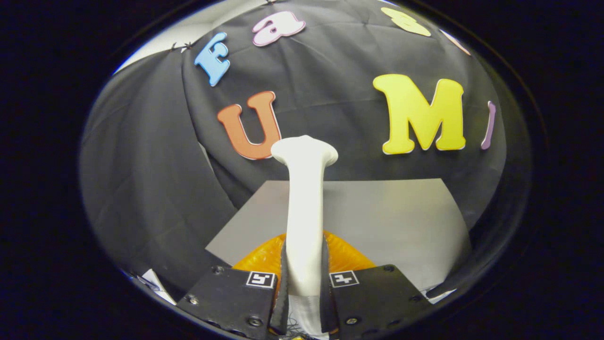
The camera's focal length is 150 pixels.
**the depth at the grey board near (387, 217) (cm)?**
23.3 centimeters.

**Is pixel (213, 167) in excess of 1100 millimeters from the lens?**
No.

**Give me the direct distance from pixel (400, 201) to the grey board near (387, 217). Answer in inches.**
2.2 inches.

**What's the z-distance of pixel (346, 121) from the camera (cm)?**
45.6 centimeters.

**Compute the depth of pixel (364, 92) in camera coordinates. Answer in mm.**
384 millimeters.

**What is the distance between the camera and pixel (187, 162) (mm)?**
541 millimeters.

